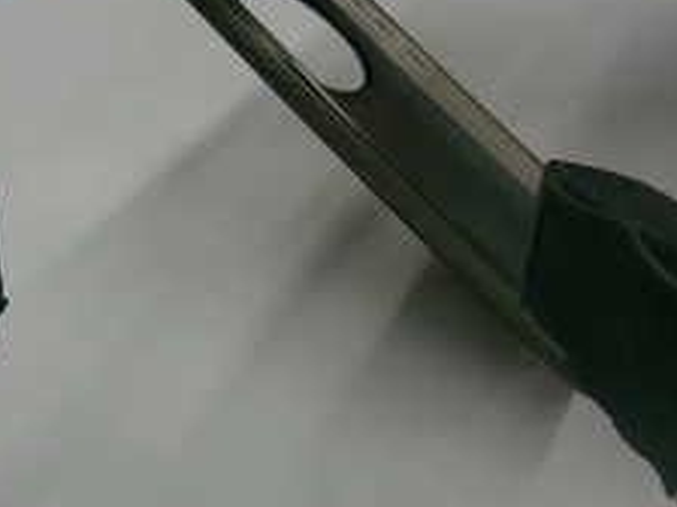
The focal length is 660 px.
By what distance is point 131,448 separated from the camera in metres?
0.190

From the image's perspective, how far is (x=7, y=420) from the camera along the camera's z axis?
193 millimetres

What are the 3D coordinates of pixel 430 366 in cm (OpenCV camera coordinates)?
(2.8, 3.6, 22.0)

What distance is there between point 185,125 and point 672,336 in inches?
10.46

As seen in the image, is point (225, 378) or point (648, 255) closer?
point (648, 255)

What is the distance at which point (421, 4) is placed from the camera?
16.14 inches

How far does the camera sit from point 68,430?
7.58 inches

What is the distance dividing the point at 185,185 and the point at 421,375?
0.424ft

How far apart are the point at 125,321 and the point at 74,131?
0.130 m

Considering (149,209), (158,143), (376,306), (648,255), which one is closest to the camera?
(648,255)

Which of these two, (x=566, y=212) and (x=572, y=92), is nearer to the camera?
(x=566, y=212)

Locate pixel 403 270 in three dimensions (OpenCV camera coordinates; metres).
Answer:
(0.022, 0.006, 0.249)

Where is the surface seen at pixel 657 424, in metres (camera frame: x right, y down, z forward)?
(0.035, 0.019, 0.083)

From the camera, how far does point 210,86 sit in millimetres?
337

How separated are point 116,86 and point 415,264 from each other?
0.631ft

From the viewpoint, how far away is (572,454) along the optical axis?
202mm

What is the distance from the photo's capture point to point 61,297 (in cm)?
22.9

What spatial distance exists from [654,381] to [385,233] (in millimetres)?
182

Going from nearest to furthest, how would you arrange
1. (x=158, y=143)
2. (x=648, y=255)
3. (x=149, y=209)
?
(x=648, y=255)
(x=149, y=209)
(x=158, y=143)

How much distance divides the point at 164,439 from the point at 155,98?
19.6cm

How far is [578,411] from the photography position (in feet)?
0.697

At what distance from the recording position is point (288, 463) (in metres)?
0.192

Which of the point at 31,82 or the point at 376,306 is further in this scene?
the point at 31,82
